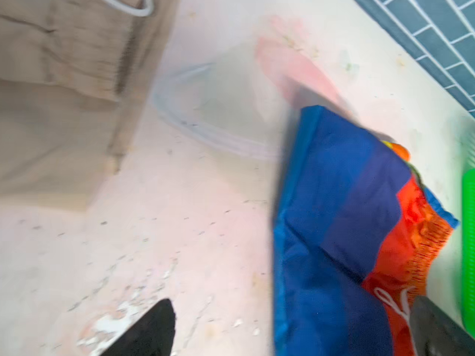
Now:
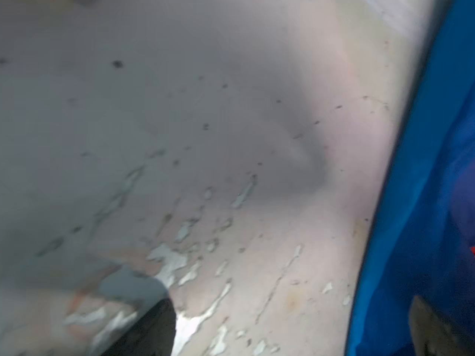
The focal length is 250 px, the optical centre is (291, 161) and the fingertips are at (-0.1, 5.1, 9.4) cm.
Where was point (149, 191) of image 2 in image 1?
[119, 275]
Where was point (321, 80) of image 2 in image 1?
[212, 201]
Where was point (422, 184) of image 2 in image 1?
[298, 245]
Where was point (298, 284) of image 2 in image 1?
[213, 320]
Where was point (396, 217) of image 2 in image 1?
[284, 268]
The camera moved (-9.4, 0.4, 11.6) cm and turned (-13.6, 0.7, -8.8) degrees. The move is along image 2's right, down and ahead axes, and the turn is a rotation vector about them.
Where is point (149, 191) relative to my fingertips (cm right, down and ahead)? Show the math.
Same point in image 1: (119, 275)
Lens distortion: small
With the camera's turn undone = (119, 275) rotated by (13.6, -0.7, 8.8) degrees = (115, 185)
Disparity in x = 115 - 149 = -34 px
Pixels from centre = 115 - 291 = -176 px
Depth = (focal length * move right - pixels from centre * move ahead) / disparity = (250 * (-9.4) - (-176) * 11.6) / (-34) = (-2350 - (-2041.6)) / (-34) = -308.4 / (-34) = 9.1 cm
Right of the camera = (x - centre x) * depth / focal length = (149 - 291) * 9.1 / 250 = -5.2 cm
Down from the camera = (y - centre y) * depth / focal length = (191 - 161) * 9.1 / 250 = 1.1 cm
Offset = (right, down, depth) - fingertips = (-5.2, 1.1, 9.1) - (-0.1, 5.1, 9.4) = (-5.1, -4.0, -0.3) cm
Is that point where the fingertips would close? no
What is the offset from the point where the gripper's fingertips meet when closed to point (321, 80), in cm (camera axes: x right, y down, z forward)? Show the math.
Same point in image 1: (212, 201)
Lens distortion: small
With the camera's turn undone = (212, 201) rotated by (13.6, -0.7, 8.8) degrees = (208, 129)
Disparity in x = 208 - 321 = -113 px
Pixels from centre = 208 - 291 = -83 px
Depth = (focal length * move right - pixels from centre * move ahead) / disparity = (250 * (-9.4) - (-83) * 11.6) / (-113) = (-2350 - (-962.8)) / (-113) = -1387.2 / (-113) = 12.3 cm
Right of the camera ~ 1.5 cm
Down from the camera ~ -3.7 cm
Offset = (right, down, depth) - fingertips = (1.5, -3.7, 12.3) - (-0.1, 5.1, 9.4) = (1.6, -8.8, 2.9) cm
Is that point where the fingertips would close? no
